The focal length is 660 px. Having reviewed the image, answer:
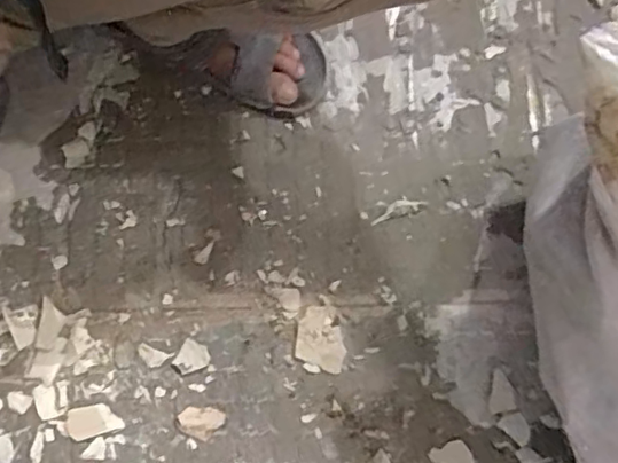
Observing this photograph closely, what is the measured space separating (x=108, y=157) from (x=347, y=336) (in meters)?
0.30

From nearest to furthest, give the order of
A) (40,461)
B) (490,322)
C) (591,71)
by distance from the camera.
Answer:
1. (591,71)
2. (40,461)
3. (490,322)

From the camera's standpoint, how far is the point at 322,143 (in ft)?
2.21

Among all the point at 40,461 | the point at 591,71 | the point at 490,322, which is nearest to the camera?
the point at 591,71

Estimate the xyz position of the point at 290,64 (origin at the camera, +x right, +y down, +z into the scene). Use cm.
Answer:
(-1.9, -17.2, 67.5)

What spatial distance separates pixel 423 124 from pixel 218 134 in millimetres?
212

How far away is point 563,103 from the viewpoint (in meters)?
0.70

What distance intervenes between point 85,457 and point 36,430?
5.1 centimetres

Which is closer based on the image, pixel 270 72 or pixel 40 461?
pixel 40 461

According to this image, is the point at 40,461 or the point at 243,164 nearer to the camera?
the point at 40,461

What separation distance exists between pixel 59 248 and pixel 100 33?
232mm

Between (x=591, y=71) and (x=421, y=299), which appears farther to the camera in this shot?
(x=421, y=299)

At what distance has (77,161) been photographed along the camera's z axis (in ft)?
2.12

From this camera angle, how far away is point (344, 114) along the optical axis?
26.85 inches

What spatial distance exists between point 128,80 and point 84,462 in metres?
0.38

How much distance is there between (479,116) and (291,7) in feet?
1.17

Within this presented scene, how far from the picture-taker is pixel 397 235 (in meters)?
0.66

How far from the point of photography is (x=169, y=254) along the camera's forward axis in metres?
0.63

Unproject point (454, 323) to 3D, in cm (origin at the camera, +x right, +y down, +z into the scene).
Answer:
(13.7, 8.7, 63.7)

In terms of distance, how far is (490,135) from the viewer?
2.253ft

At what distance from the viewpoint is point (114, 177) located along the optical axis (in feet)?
2.12

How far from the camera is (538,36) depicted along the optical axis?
0.72 meters

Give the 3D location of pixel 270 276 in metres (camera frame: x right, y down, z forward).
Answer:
(-0.038, 0.043, 0.633)
